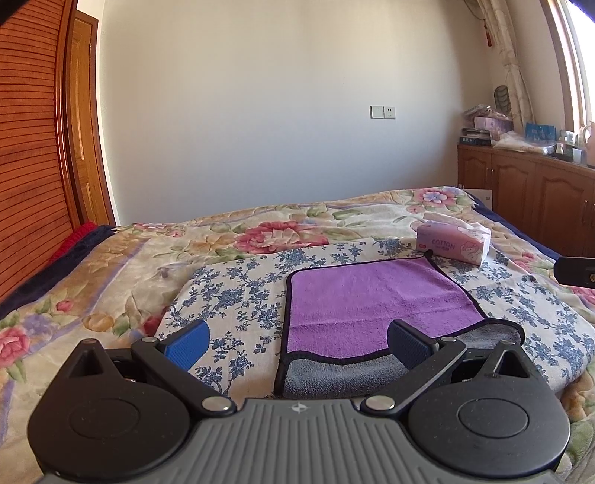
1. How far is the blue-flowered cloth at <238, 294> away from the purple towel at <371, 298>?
About 22.6 cm, straight-line.
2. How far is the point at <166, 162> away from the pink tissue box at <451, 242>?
About 170.8 cm, straight-line.
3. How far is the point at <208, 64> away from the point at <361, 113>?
About 102.6 cm, straight-line.
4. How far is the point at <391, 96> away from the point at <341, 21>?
About 62.1 cm, straight-line.
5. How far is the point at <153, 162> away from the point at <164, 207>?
About 32.1 cm, straight-line.
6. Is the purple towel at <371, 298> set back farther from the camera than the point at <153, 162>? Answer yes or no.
no
